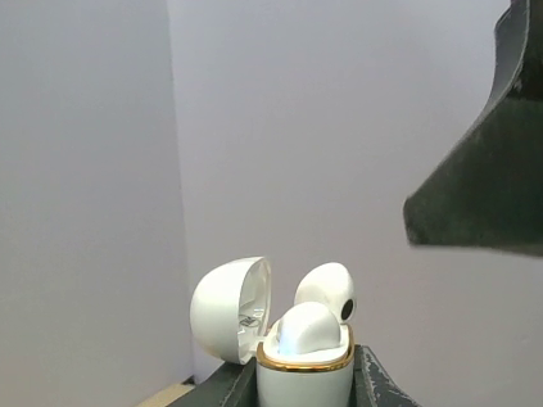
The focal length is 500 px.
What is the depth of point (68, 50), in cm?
62.0
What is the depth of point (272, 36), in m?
0.69
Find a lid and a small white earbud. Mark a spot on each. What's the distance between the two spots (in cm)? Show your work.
Lid: pixel (231, 298), depth ~ 10.9 cm
Small white earbud: pixel (329, 285), depth ~ 14.5 cm
Offset across the image ~ 2.1 cm
Depth offset = 14.5 - 10.9 = 3.6 cm
Total distance = sqrt(offset across the image**2 + depth offset**2) = sqrt(2.1**2 + 3.6**2) = 4.2 cm
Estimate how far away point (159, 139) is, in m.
0.78
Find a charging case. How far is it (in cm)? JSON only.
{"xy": [303, 388], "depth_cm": 10.7}
